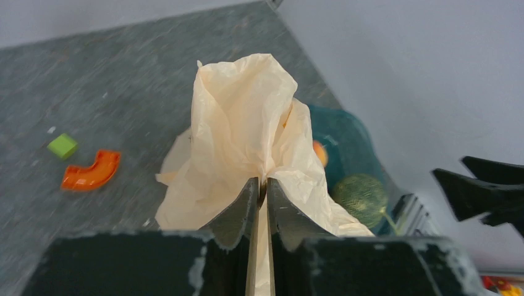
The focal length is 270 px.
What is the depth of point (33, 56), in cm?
42.6
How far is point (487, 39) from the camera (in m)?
0.536
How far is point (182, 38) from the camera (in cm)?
58.3
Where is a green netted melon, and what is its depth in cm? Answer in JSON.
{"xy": [359, 194], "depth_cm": 53.7}
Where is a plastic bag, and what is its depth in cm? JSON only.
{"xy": [251, 141], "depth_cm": 13.3}
